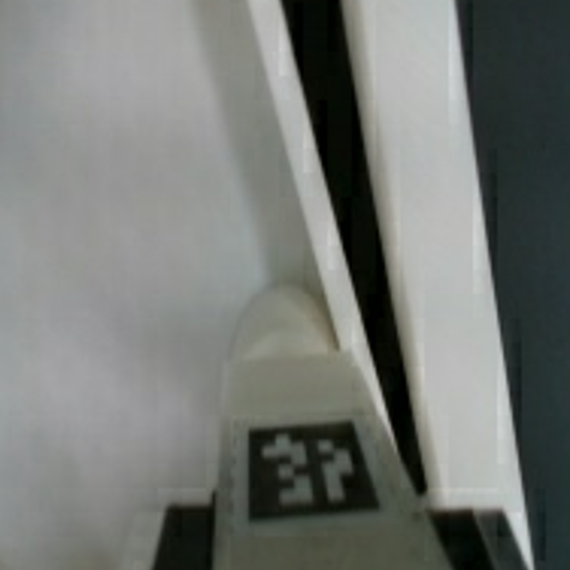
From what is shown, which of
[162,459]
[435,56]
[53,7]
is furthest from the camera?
[162,459]

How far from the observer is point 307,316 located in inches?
5.63

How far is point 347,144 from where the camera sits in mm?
140

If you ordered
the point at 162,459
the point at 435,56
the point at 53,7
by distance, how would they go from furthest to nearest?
the point at 162,459, the point at 53,7, the point at 435,56

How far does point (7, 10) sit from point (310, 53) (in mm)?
85

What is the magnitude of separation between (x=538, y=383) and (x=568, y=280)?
0.020m

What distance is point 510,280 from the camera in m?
0.149

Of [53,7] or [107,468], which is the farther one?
[107,468]

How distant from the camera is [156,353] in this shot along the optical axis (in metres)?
0.149

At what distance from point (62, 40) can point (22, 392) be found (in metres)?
0.063

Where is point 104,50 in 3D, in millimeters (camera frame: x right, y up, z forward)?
(-51, 37, 135)

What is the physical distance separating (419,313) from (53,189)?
106mm

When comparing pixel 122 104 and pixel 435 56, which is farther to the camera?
pixel 122 104

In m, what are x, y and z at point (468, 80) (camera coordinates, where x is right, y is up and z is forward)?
(0.053, 0.033, 0.139)

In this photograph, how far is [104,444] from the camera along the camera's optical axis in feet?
0.505

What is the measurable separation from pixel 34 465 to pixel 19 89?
2.63 inches

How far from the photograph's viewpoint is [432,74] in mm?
111

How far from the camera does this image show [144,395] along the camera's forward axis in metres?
0.152

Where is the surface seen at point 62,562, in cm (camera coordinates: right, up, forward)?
(-7.5, -5.2, 16.1)

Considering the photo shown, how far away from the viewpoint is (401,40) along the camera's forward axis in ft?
0.362

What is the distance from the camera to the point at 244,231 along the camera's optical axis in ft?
0.471

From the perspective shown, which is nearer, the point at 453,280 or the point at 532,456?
the point at 453,280
